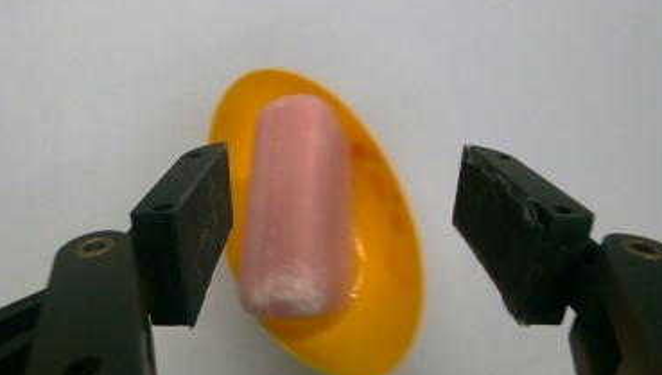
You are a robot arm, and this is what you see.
[INFO] the orange dish located at <383, 262> range from camera: 166 millimeters
[INFO] the spot at <571, 72> distance from lens: 259 millimeters
[INFO] the spot at <377, 187> z distance from camera: 173 millimeters
[INFO] more distant of the spot at <591, 340> / the spot at <54, 223>: the spot at <54, 223>
[INFO] greater camera distance (the spot at <650, 176>, the spot at <173, 291>): the spot at <650, 176>
[INFO] camera range to the spot at <587, 61>: 263 millimeters
